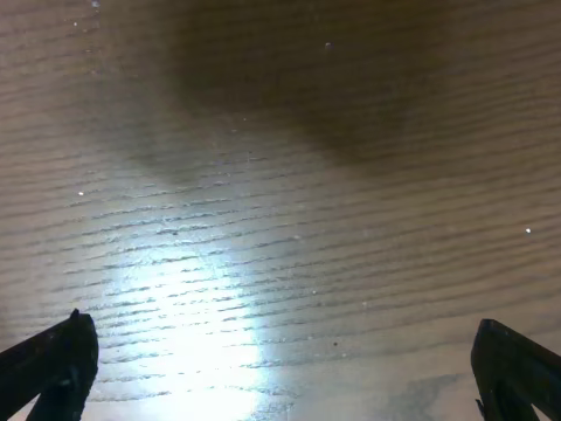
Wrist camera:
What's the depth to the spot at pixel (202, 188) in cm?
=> 14.5 centimetres
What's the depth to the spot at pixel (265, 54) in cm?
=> 13.4 centimetres
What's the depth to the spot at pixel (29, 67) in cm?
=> 13.1 centimetres
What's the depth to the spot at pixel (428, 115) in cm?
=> 14.3 centimetres
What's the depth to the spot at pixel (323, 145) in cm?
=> 14.4 centimetres
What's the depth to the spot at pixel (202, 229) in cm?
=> 14.9 centimetres
